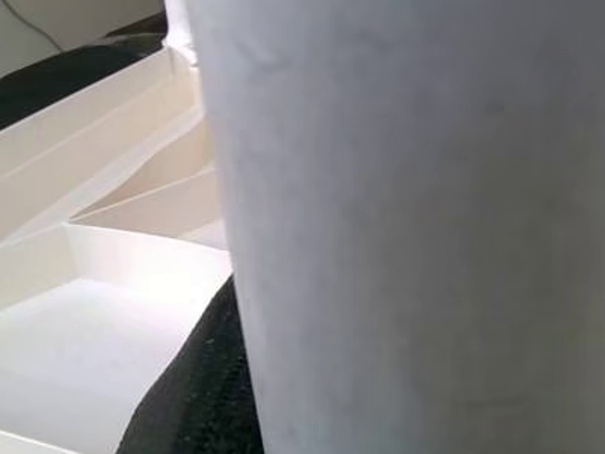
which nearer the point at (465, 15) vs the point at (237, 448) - the point at (465, 15)
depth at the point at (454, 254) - 5.0 cm
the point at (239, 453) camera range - 6.2 cm
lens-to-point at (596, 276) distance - 5.0 cm
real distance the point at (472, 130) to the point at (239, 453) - 3.9 cm
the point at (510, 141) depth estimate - 4.5 cm
